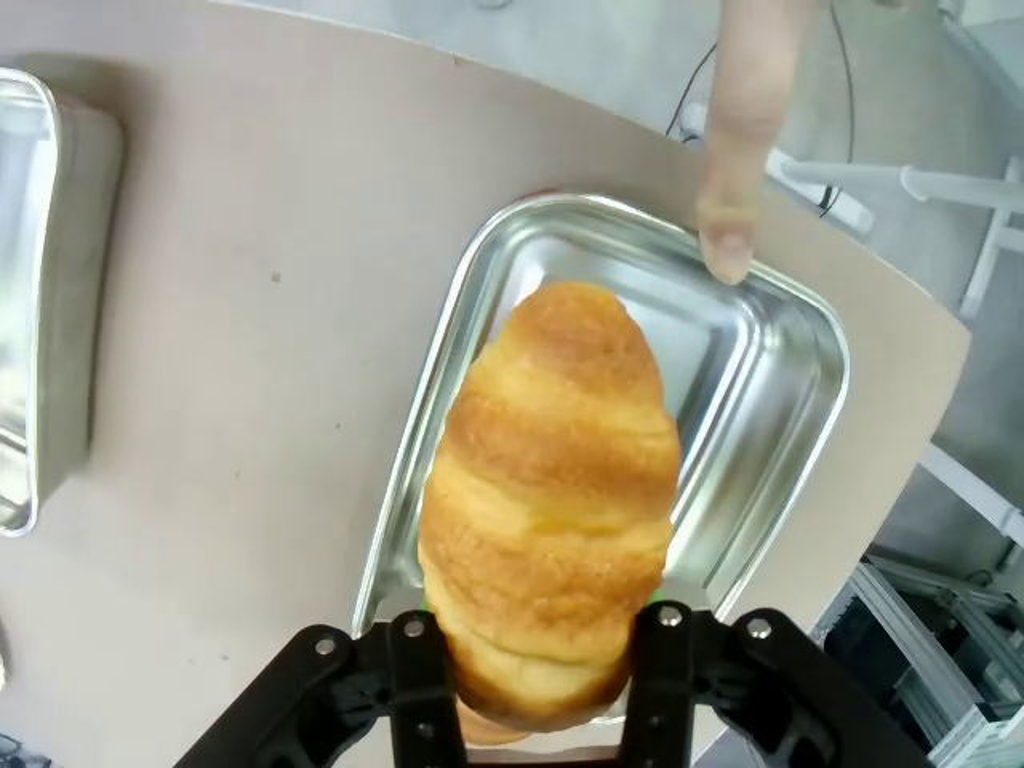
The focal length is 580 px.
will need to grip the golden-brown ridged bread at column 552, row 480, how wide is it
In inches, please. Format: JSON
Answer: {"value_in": 1.9}
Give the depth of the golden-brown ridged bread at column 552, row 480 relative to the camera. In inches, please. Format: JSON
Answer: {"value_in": 3.7}
